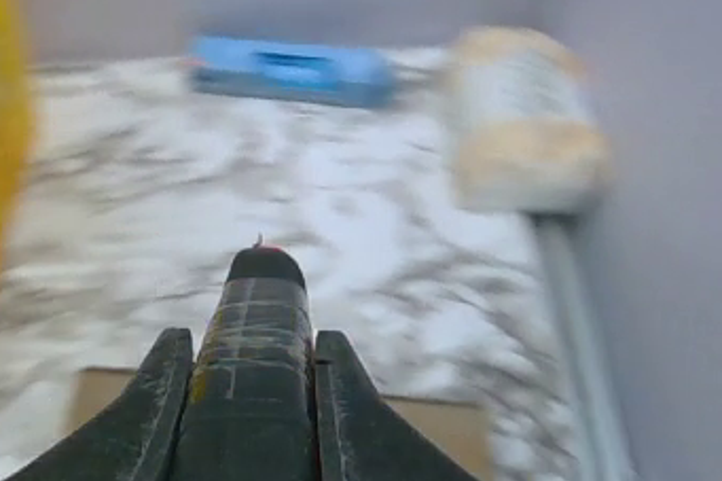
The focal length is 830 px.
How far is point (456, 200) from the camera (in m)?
0.668
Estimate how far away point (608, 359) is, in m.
0.634
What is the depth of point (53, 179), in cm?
67.8
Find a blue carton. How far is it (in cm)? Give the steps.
Pixel: (325, 75)
Endpoints: (194, 63), (392, 80)
Apparent span = sqrt((392 - 194)^2 + (80 - 63)^2) = 199 px
Real span ≈ 16.6 cm
Depth = focal length * real span / apparent span = 830 * 16.6 / 199 = 69.2 cm
